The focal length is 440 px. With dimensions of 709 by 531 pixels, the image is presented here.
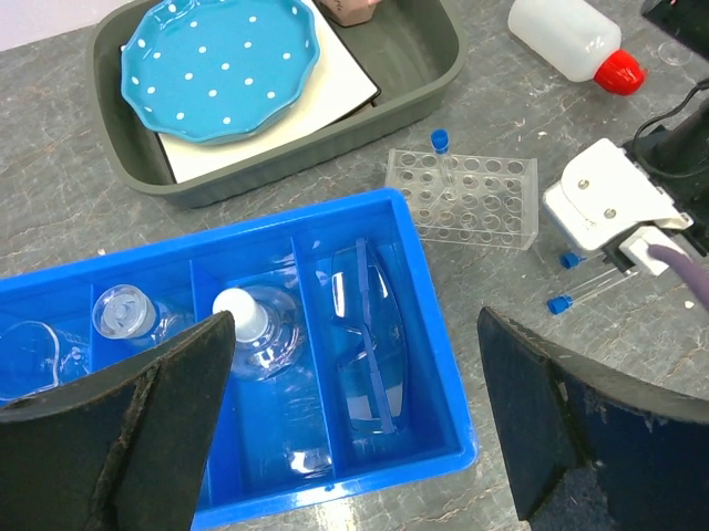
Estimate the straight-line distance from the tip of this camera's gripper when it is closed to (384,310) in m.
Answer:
0.215

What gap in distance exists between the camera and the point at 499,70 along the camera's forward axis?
466mm

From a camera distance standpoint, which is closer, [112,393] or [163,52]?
[112,393]

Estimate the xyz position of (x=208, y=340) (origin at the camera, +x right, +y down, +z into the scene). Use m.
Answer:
(-0.044, 0.021, 0.126)

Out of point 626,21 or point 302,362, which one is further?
point 626,21

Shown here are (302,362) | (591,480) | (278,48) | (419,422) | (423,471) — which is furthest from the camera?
(278,48)

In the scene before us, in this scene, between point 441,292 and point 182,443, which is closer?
point 182,443

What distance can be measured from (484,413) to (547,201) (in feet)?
0.629

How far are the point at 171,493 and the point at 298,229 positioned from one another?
9.83 inches

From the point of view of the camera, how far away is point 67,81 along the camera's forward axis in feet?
1.678

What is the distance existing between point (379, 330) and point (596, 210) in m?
0.195

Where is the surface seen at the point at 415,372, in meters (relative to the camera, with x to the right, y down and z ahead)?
(0.044, 0.084, 0.348)

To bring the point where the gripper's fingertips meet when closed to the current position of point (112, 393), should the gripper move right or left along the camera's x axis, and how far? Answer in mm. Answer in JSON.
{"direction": "left", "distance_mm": 45}

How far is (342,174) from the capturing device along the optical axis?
1.423 feet

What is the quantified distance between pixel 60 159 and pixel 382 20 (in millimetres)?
392

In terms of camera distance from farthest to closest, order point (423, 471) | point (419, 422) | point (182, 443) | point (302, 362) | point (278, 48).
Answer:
point (278, 48)
point (302, 362)
point (419, 422)
point (423, 471)
point (182, 443)

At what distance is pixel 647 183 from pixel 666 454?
0.198 metres

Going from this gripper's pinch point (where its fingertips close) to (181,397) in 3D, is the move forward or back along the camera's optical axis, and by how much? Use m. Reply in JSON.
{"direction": "back", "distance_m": 0.043}

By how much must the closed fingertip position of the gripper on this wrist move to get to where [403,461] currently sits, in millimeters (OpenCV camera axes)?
(29, 107, 128)

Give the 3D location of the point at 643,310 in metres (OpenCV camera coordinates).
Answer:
(0.238, 0.036, 0.363)

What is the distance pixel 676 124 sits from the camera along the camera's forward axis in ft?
1.391

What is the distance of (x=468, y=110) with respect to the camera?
0.450 meters

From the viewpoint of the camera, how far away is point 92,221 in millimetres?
438

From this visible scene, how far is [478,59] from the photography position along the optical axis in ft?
1.556

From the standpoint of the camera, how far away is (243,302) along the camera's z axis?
280mm

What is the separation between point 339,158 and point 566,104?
0.789 feet

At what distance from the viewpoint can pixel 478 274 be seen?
0.386m
